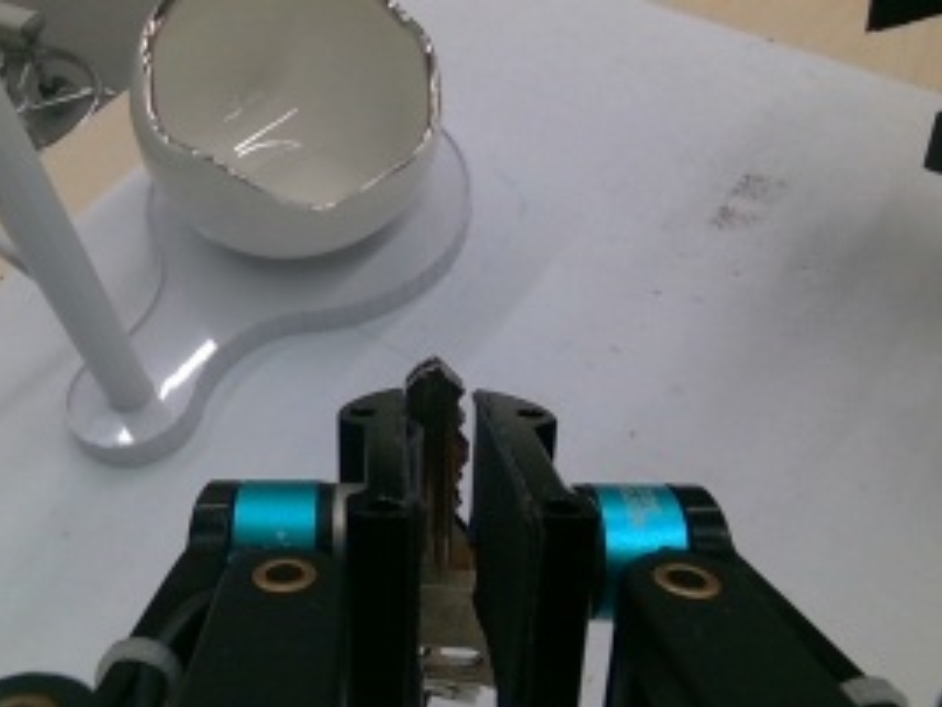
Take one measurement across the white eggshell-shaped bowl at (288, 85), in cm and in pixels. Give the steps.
Physical size ≈ 12.6 cm
Opposite edges: (134, 129), (439, 129)
Size in the image = 439 − 134 = 305 px
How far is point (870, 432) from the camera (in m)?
0.319
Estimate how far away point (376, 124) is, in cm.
35.7
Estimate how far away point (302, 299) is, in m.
0.352
